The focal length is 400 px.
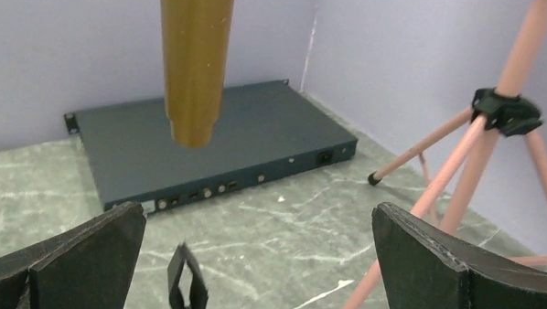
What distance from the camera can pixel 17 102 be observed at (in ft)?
2.26

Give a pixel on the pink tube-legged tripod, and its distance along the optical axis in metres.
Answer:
(510, 111), 0.352 metres

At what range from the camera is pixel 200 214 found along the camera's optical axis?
23.23 inches

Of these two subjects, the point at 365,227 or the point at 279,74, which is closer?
the point at 365,227

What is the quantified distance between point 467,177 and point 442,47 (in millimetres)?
325

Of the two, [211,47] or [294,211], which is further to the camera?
[294,211]

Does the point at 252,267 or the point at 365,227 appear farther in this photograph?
the point at 365,227

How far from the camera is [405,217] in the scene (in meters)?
0.12

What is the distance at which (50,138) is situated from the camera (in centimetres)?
74.9

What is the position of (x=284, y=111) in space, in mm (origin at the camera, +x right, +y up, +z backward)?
(21, 84, -792)

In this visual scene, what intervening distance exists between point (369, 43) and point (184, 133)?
65.8 centimetres

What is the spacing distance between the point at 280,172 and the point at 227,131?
0.418 feet

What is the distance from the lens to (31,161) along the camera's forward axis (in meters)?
0.67

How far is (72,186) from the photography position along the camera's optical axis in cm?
62.3

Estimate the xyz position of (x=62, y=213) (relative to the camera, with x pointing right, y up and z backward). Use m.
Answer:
(-0.305, -0.085, -0.569)

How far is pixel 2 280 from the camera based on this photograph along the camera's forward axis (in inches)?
2.97

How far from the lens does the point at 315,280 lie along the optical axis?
0.50 m

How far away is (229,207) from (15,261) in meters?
0.52
